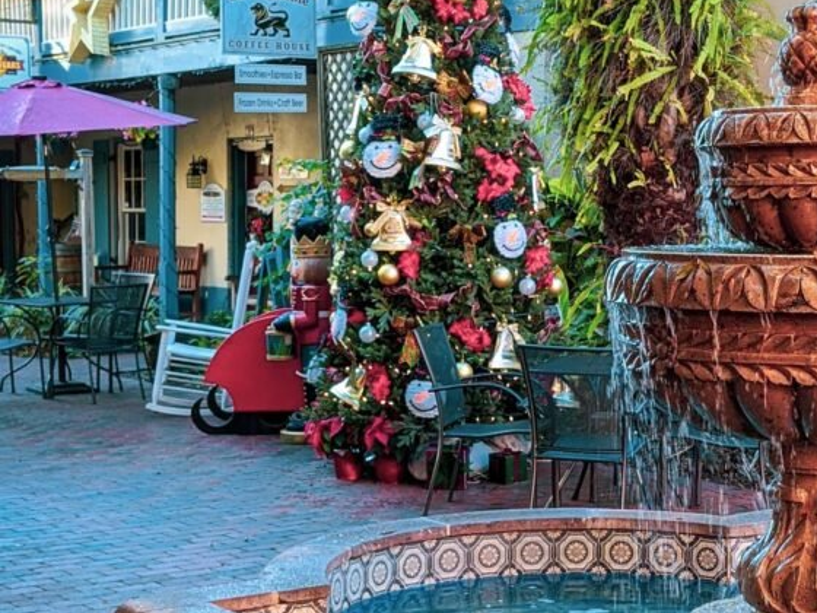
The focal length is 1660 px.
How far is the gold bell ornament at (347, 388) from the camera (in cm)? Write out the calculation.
Endpoints: (356, 366), (356, 411)
Actual size ≈ 29.1 cm
Size in pixels = 411 - 366 = 45 px
Depth = focal length · actual size / size in pixels = 1660 · 29.1 / 45 = 1073.5 cm
